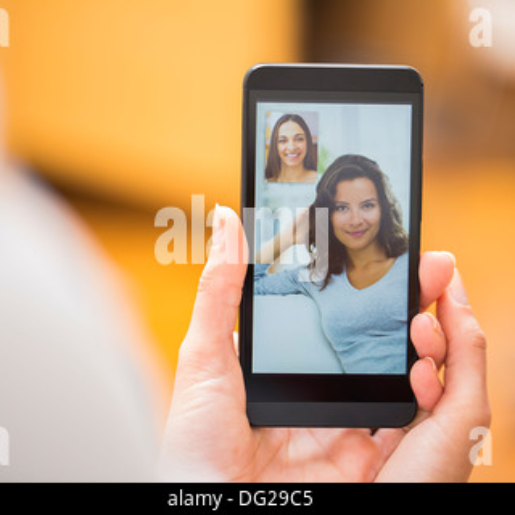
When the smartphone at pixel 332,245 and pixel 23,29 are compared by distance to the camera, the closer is the smartphone at pixel 332,245.
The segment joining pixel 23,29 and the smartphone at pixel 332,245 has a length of 179mm.
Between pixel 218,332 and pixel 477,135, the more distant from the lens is pixel 477,135.
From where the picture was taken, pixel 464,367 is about 312mm away.
